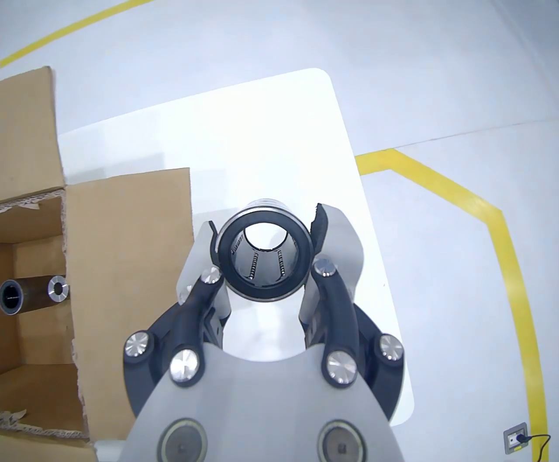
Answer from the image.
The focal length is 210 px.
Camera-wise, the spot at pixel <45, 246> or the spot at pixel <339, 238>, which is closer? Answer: spot at pixel <339, 238>
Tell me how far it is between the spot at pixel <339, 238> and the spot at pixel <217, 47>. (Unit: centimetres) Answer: 147.3
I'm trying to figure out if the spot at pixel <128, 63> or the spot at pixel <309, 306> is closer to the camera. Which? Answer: spot at pixel <309, 306>
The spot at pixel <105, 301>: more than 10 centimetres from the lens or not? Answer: yes
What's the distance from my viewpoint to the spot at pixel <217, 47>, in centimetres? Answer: 112.2
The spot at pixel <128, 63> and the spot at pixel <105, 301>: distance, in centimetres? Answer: 156.6
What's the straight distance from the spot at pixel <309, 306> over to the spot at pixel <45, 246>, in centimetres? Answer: 49.0
